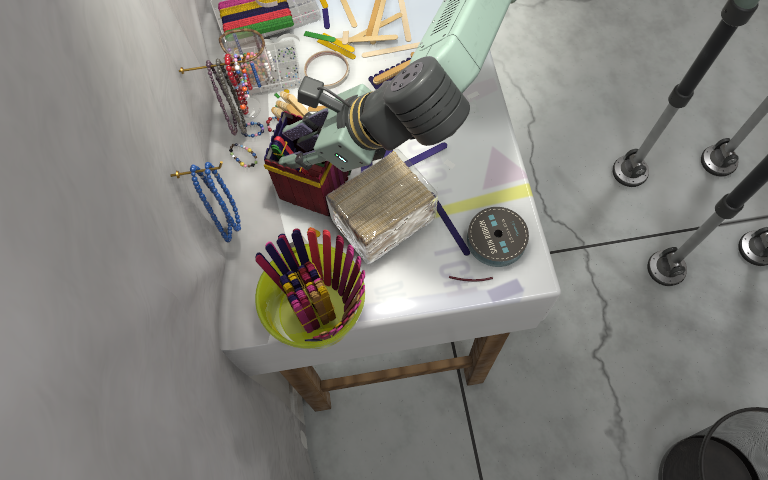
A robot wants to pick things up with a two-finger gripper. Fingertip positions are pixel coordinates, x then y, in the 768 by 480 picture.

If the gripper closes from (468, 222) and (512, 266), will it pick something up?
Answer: Yes

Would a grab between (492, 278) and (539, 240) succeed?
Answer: No

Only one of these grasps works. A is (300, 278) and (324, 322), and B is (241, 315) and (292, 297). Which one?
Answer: A

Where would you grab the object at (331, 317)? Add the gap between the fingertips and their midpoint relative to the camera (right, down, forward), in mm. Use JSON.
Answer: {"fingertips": [[286, 311], [335, 293]], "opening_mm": 64, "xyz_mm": [-89, 77, 769]}

